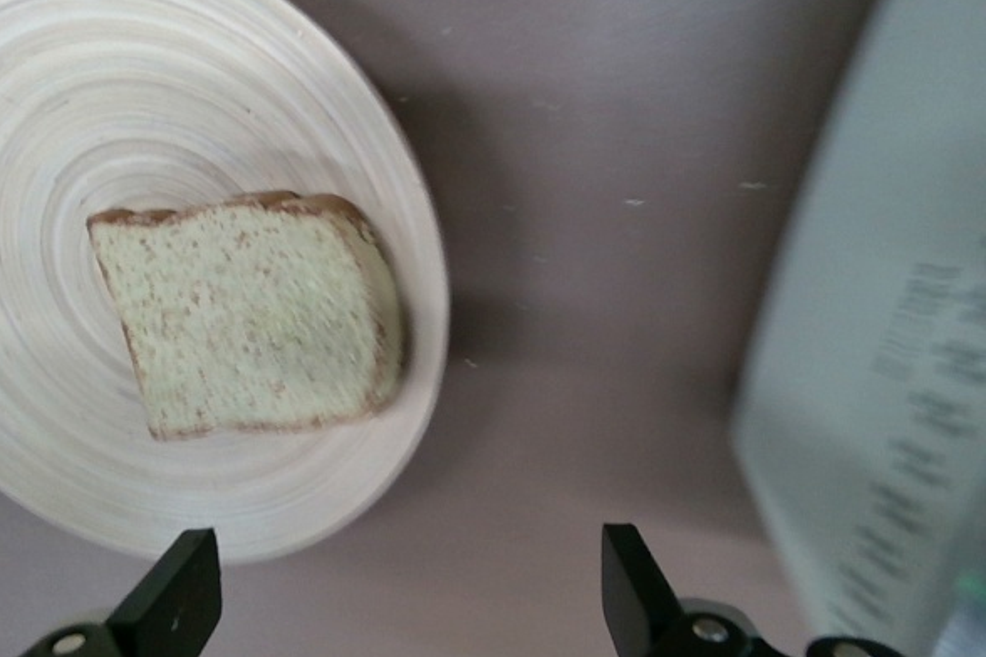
<question>Which way is the plate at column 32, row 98 from the fingertips, left or right, and how far? Reply in plain English.</question>
<answer>Lining my fingers up with the plate takes a sideways move of 17.9 centimeters left.</answer>
<question>How far would the fingers have to move in a straight line to touch the toast? Reply in plain English.</question>
<answer>Distance from the fingertips to the toast: 16.5 centimeters.</answer>
<question>Robot self-check: advance 30 centimeters in gripper direction; still short of the plate? Reply YES or NO.</question>
<answer>NO</answer>
